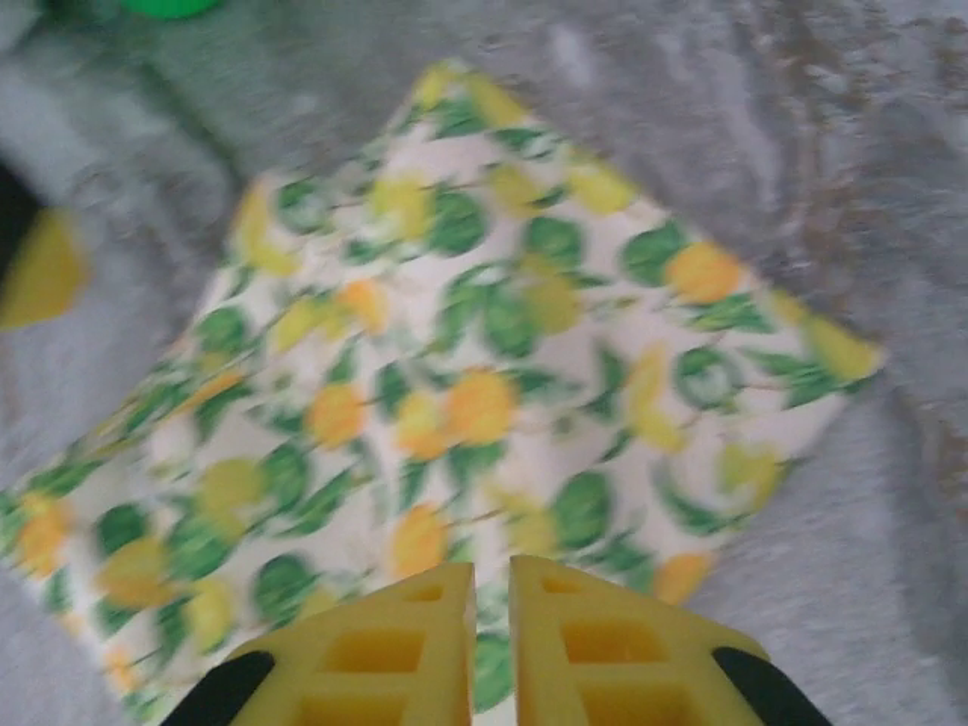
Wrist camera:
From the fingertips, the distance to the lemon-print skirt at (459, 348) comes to 8.8 centimetres.
